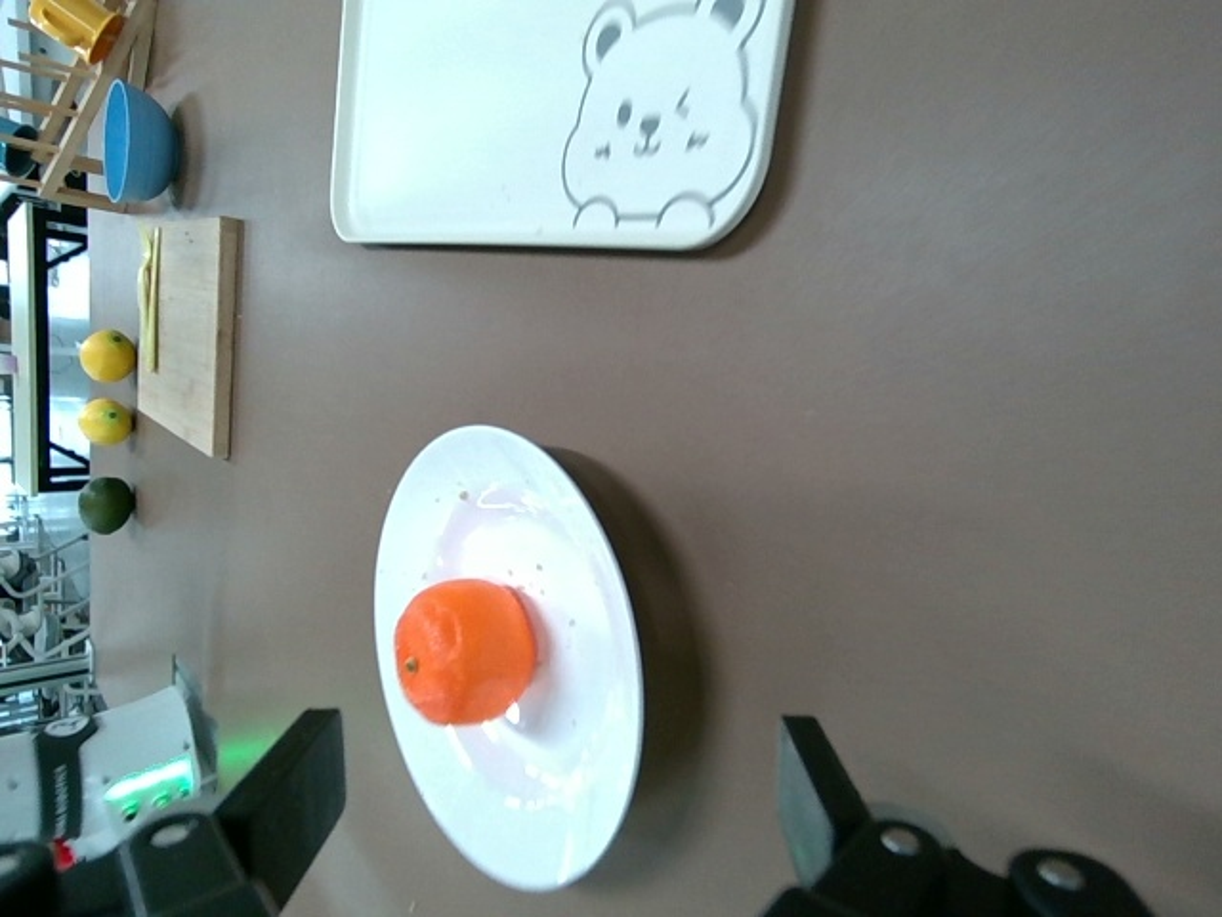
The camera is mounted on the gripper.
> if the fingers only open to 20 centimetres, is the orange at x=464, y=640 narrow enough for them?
yes
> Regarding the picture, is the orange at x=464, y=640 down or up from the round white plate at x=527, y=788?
up
